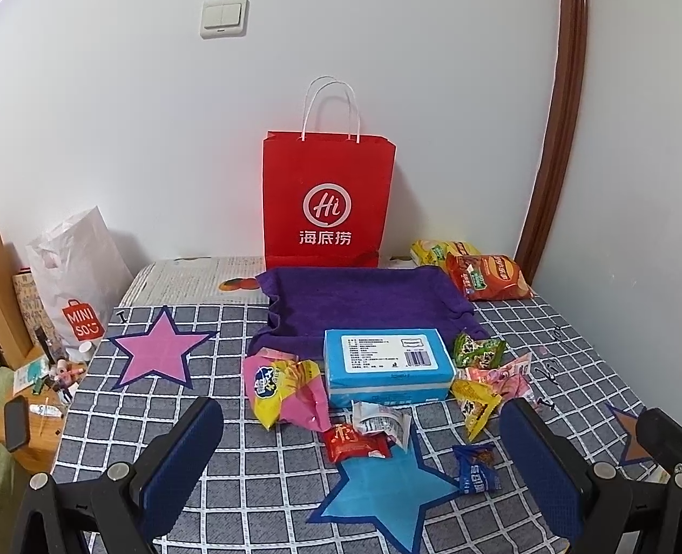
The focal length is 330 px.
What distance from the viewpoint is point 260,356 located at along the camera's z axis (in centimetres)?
40.0

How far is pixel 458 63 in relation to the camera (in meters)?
0.582

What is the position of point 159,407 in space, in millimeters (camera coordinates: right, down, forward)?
(-233, 159, 349)

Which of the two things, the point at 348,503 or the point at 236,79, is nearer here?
the point at 348,503

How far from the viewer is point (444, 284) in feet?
2.014

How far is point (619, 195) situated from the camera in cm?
53.4

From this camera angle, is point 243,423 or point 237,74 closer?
point 243,423

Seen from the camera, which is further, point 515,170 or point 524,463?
point 515,170

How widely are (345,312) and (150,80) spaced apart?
1.978 feet

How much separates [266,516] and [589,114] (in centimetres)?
99.1

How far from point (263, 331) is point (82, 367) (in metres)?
0.479

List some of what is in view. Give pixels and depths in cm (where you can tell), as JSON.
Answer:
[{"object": "red packet", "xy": [355, 443], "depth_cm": 32.1}, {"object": "blue star", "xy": [387, 497], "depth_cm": 27.8}, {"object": "yellow-pink packet", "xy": [284, 389], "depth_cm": 34.3}, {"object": "grey checked tablecloth", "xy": [238, 540], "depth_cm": 22.2}, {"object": "cluttered side table", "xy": [39, 405]}, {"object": "blue box", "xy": [387, 368], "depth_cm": 37.8}]

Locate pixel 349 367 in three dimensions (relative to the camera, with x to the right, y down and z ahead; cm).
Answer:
(1.0, 10.5, 37.5)

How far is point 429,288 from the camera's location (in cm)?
62.6

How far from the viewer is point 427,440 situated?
347mm

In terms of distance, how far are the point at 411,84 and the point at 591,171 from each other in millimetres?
480

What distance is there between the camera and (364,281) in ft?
2.069

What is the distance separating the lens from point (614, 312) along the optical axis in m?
0.563
